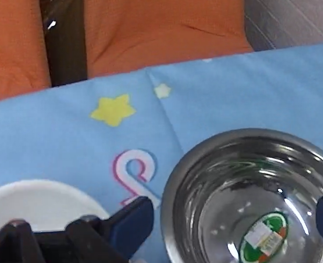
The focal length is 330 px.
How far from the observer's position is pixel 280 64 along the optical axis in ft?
1.152

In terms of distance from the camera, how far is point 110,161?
26.1cm

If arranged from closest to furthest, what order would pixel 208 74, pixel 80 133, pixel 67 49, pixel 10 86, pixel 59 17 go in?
1. pixel 80 133
2. pixel 208 74
3. pixel 10 86
4. pixel 59 17
5. pixel 67 49

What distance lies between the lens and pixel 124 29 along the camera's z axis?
70.7cm

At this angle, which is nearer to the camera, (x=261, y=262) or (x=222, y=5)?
(x=261, y=262)

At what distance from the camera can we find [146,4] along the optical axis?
2.277 feet

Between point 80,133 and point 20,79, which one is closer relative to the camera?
point 80,133

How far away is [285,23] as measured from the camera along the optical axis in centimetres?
78.8

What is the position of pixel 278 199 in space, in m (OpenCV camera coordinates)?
(0.082, 0.049, 0.225)

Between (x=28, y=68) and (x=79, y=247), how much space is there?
2.015 feet

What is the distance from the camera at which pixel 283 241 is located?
0.726 feet

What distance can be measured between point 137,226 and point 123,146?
15.1 cm

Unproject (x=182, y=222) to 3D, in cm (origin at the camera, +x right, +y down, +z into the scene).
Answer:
(1.1, 5.4, 19.4)

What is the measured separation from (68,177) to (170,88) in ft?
0.418

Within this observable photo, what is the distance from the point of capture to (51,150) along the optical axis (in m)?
0.263

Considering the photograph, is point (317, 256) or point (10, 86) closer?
point (317, 256)

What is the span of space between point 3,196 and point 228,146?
0.506 ft

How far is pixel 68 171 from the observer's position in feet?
0.830

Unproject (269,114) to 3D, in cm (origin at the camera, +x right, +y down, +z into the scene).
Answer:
(10.2, -1.6, 30.2)

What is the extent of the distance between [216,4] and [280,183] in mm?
617

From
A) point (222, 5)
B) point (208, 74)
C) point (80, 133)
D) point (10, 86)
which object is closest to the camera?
point (80, 133)

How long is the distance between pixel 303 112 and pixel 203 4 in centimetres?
51.0

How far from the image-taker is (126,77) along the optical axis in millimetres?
319
